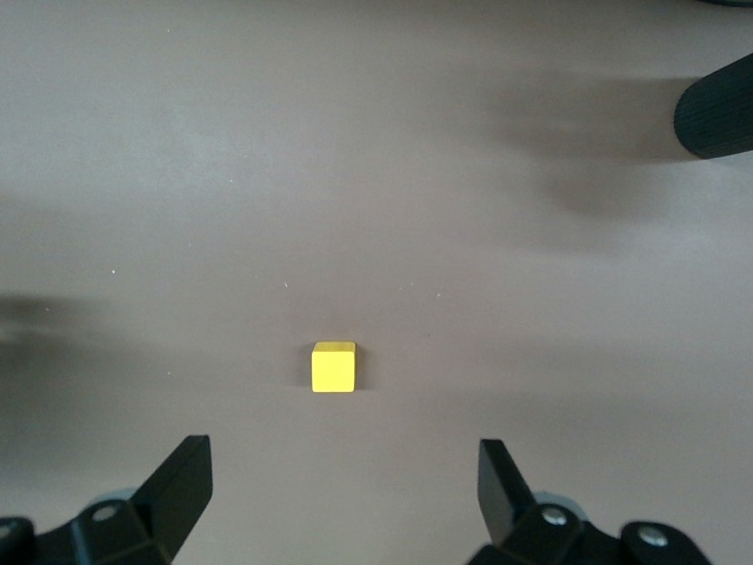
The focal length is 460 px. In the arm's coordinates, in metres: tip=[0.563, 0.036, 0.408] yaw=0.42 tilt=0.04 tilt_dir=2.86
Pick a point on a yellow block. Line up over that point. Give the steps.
Yellow block: pixel (334, 366)
Spot straight below the gripper: (376, 301)
Error right in the picture ≈ -0.049 m
Error up in the picture ≈ -0.068 m
Picture right, in the arm's axes = (cos(yaw), sin(yaw)) = (cos(0.42), sin(0.42)) = (0.913, 0.408)
Picture up, in the arm's axes = (-sin(yaw), cos(yaw)) = (-0.408, 0.913)
Move = error right * picture right + error up * picture up = -0.049 * (0.913, 0.408) + (-0.068) * (-0.408, 0.913) = (-0.017, -0.082) m
Goal = tip + move = (0.563, 0.036) + (-0.017, -0.082) = (0.546, -0.046) m
Length of the move = sqrt((-0.017)^2 + (-0.082)^2) = 0.084 m
Lined up to begin with (within 0.02 m)? 0.084 >= 0.02, so no
